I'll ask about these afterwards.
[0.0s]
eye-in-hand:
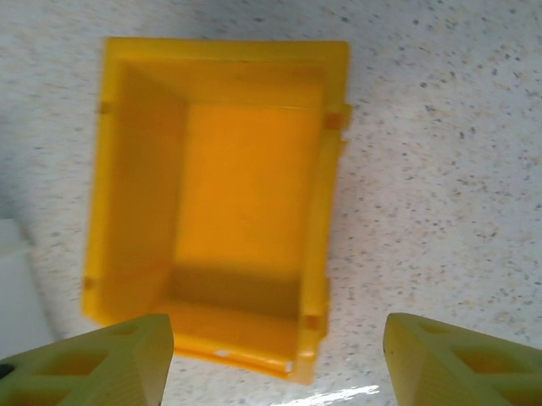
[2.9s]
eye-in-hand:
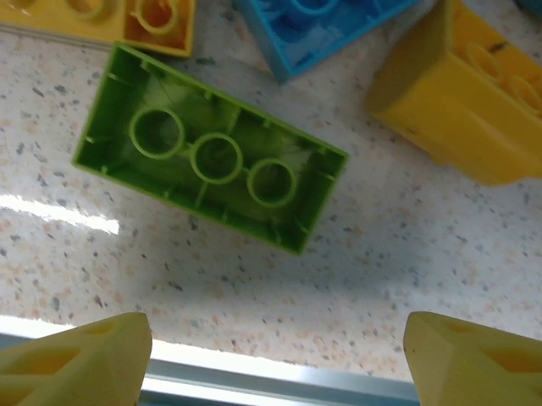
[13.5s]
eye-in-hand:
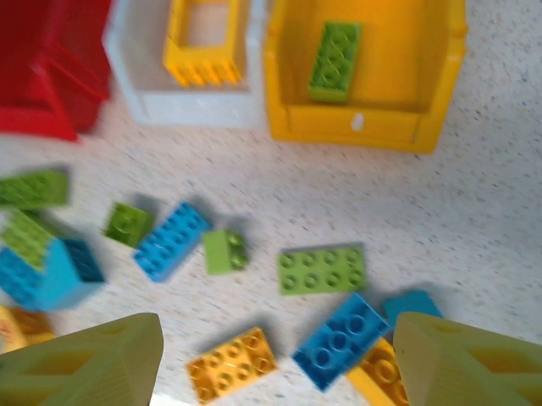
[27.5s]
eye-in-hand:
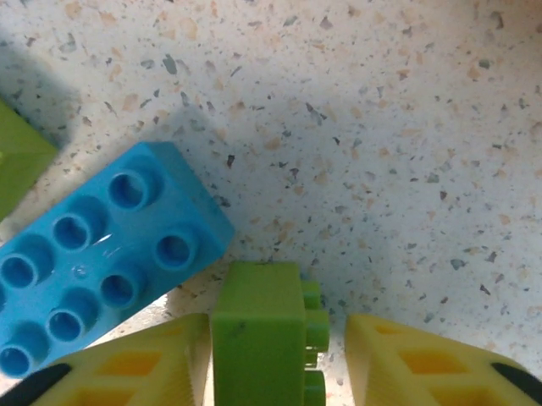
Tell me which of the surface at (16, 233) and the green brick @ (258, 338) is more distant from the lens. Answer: the surface at (16, 233)
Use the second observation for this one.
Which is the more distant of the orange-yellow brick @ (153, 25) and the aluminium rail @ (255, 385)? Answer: the aluminium rail
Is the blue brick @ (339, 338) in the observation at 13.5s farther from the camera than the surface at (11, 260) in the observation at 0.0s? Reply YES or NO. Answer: NO
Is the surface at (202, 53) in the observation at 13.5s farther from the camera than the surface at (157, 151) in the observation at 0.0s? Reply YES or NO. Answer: YES
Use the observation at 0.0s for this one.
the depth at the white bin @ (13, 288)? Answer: 0.268m
